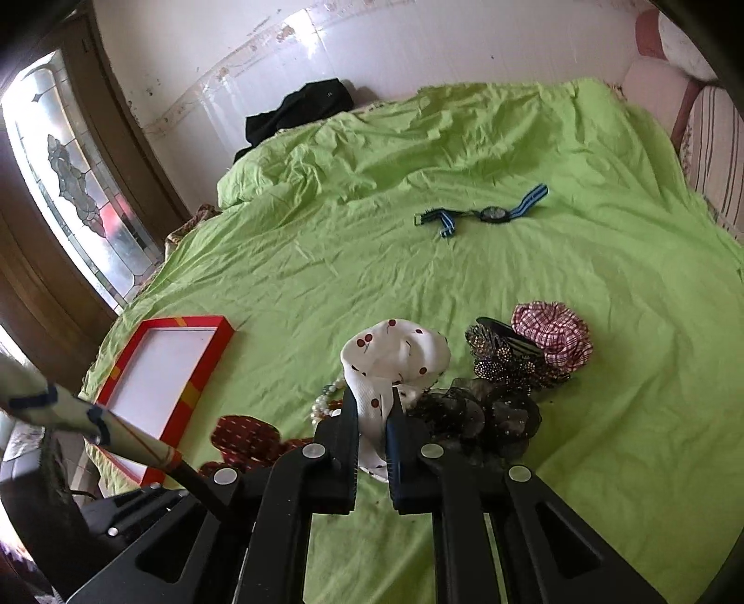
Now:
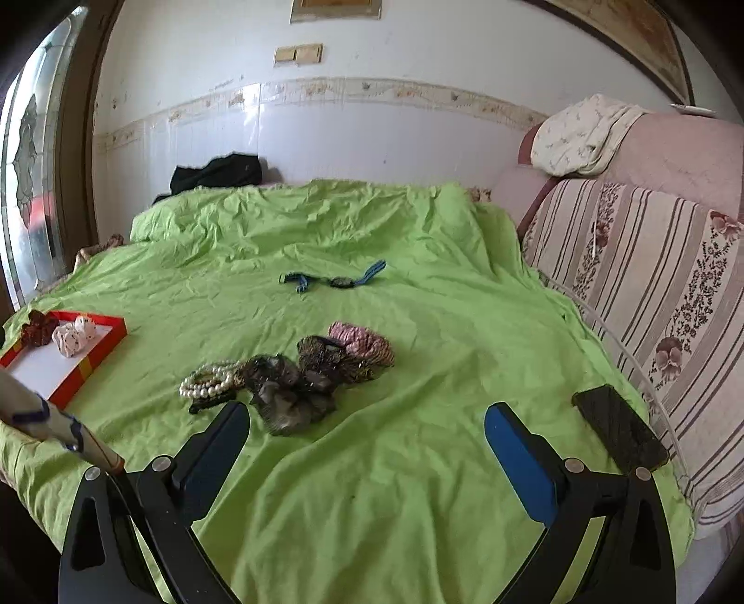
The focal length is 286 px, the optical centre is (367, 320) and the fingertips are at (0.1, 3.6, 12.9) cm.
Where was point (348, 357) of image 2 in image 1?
[542, 367]
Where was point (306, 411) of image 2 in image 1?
[496, 468]
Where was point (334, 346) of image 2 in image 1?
[525, 348]
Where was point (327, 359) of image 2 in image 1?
[515, 370]
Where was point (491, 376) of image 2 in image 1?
[690, 374]
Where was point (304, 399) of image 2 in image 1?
[492, 451]
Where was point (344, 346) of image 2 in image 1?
[540, 350]
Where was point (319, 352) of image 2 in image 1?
[501, 357]
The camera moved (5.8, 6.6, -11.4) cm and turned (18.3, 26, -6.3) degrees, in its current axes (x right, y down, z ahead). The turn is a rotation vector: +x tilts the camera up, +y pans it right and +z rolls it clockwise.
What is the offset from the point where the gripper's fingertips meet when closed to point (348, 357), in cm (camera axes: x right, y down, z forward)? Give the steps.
Match in image 1: (542, 367)
Lens distortion: noticeable, but triangulation still works here
With the camera's turn undone = (542, 367) rotated by (-18.3, -26, 6.3) degrees = (393, 467)
Shift in y = 467 - 357 = 110 px
Pixels from centre = 467 - 320 = 147 px
Depth = (focal length · move down - pixels from centre · move ahead) / shift = (286 · 6.6 - 147 · (-11.4)) / 110 = (1887.6 - (-1675.8)) / 110 = 3563.4 / 110 = 32.4 cm
Right of the camera = (x - centre x) · depth / focal length = (348 - 367) · 32.4 / 286 = -2.2 cm
Down from the camera = (y - centre y) · depth / focal length = (357 - 320) · 32.4 / 286 = 4.2 cm
From the fingertips = (right, down, depth) - fingertips = (-2.2, 4.2, 32.4) - (0.1, 3.6, 12.9) = (-2.3, 0.6, 19.5) cm
Between the fingers? no
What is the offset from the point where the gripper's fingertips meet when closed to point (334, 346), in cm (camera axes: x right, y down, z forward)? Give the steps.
Match in image 1: (525, 348)
Lens distortion: noticeable, but triangulation still works here
With the camera's turn undone = (525, 348) rotated by (-18.3, -26, 6.3) degrees = (379, 448)
Shift in y = 448 - 346 = 102 px
Pixels from centre = 448 - 320 = 128 px
Depth = (focal length · move down - pixels from centre · move ahead) / shift = (286 · 6.6 - 128 · (-11.4)) / 102 = (1887.6 - (-1459.2)) / 102 = 3346.8 / 102 = 32.8 cm
Right of the camera = (x - centre x) · depth / focal length = (334 - 367) · 32.8 / 286 = -3.8 cm
Down from the camera = (y - centre y) · depth / focal length = (346 - 320) · 32.8 / 286 = 3.0 cm
From the fingertips = (right, down, depth) - fingertips = (-3.8, 3.0, 32.8) - (0.1, 3.6, 12.9) = (-3.9, -0.6, 19.9) cm
Between the fingers? no
